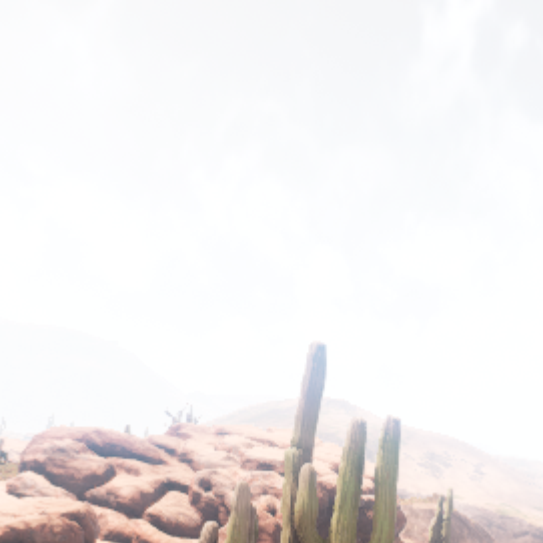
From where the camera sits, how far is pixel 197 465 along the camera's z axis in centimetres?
1952

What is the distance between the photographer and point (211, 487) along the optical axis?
1795 centimetres

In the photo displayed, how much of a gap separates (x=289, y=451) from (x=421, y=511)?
30.1 meters

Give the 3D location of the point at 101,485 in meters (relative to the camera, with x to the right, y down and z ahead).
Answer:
(-4.66, 6.18, 17.89)

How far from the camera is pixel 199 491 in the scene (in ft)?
57.9

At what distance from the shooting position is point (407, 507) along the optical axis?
111 feet

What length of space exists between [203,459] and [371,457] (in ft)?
179

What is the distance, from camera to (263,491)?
1763cm

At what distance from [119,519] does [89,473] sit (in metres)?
1.86

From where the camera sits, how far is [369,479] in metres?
20.7

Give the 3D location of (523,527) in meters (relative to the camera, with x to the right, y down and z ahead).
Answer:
(23.91, 24.63, 54.75)

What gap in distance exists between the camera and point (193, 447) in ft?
67.4

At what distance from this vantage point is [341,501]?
5931mm

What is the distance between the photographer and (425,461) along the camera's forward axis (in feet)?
234

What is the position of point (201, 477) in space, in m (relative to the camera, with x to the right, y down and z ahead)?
(-1.96, 6.10, 18.07)
